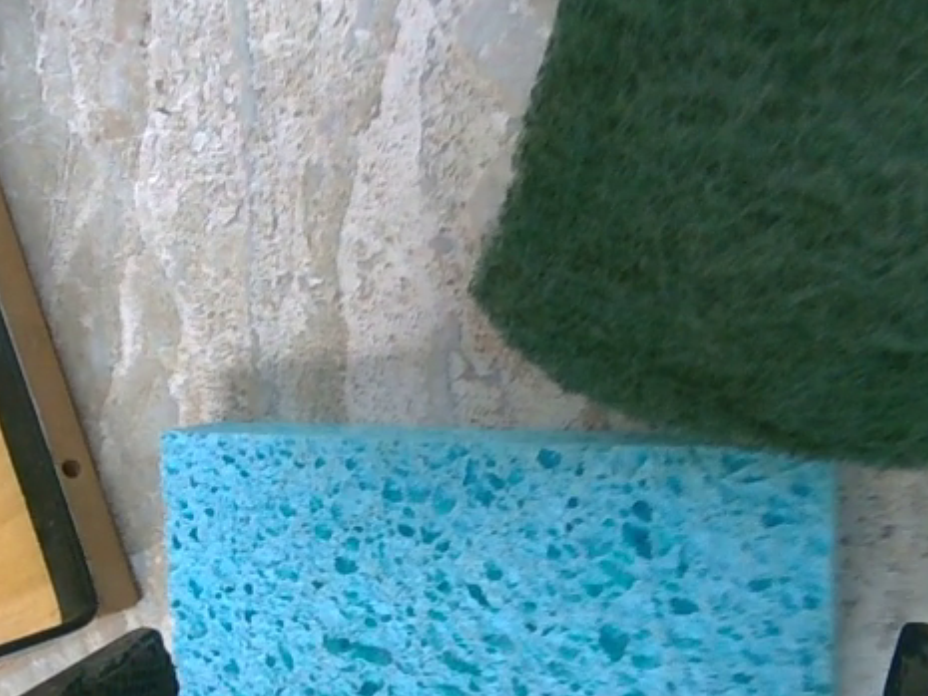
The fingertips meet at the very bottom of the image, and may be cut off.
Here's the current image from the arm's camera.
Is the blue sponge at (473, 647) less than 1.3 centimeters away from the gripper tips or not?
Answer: no
